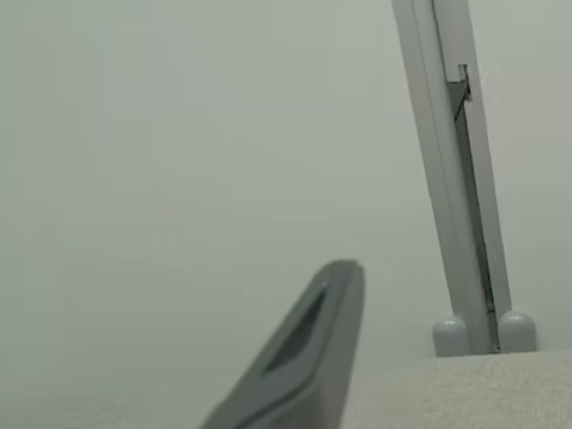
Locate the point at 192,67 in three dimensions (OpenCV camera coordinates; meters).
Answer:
(-0.084, -0.140, 0.714)

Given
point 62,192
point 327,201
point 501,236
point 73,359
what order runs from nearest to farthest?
point 501,236
point 327,201
point 62,192
point 73,359

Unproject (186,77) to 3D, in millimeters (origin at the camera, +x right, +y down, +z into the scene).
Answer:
(-89, -132, 721)

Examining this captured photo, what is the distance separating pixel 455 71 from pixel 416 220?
0.154 meters

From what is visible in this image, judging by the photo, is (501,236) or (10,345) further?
(10,345)

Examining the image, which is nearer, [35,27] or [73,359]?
[35,27]

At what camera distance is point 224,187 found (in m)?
0.749

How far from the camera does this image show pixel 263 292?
2.557 feet

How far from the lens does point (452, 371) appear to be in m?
0.411

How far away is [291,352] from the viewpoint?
0.092 meters

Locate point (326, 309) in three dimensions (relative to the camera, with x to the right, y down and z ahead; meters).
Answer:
(0.005, 0.013, 0.096)

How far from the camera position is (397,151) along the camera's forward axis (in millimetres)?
667

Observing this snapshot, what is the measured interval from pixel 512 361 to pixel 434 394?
0.062 m

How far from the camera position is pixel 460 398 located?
0.367 m

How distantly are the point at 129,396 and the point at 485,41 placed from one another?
1.317 feet

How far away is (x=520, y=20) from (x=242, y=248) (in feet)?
1.226

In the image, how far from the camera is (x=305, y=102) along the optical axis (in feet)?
2.245

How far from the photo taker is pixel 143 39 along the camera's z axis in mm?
723

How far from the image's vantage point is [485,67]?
60.3cm

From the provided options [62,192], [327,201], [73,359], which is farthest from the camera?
[73,359]

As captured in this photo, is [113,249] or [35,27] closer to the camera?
[35,27]

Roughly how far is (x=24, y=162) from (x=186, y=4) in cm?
26.1

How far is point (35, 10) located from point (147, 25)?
11.2 cm
